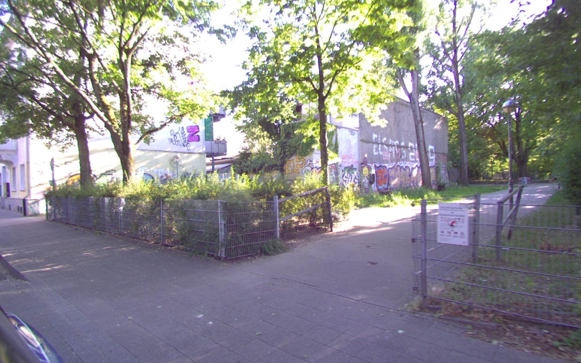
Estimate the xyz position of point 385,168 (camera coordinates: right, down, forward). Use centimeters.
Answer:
(734, -97, 2500)

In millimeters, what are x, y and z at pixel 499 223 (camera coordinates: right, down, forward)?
(1985, 390, 3061)

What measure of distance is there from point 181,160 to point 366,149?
13.9 metres

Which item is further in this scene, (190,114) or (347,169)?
(347,169)

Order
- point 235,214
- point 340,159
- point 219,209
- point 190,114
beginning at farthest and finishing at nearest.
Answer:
point 190,114, point 340,159, point 219,209, point 235,214

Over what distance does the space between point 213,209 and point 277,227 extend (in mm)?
1421

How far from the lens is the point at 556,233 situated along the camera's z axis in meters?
7.49

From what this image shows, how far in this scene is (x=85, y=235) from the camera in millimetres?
10378

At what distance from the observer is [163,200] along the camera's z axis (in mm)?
7557

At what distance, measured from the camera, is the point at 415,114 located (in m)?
24.9

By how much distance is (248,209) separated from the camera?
21.4 ft

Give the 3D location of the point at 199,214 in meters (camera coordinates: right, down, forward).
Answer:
(-1.90, 0.67, 6.78)

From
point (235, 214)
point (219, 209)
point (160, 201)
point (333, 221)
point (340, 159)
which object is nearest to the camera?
point (235, 214)

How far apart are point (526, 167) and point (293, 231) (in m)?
44.6

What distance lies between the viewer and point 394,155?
2626 cm

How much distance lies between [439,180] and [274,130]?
15646 millimetres

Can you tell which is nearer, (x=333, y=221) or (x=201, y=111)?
(x=333, y=221)

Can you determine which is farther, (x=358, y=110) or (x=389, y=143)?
(x=389, y=143)

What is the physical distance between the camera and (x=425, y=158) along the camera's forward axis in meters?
25.1

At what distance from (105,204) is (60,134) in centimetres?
945

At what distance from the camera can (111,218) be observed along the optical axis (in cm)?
973

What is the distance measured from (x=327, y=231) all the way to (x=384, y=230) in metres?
1.57

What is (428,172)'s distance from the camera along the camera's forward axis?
25.3m
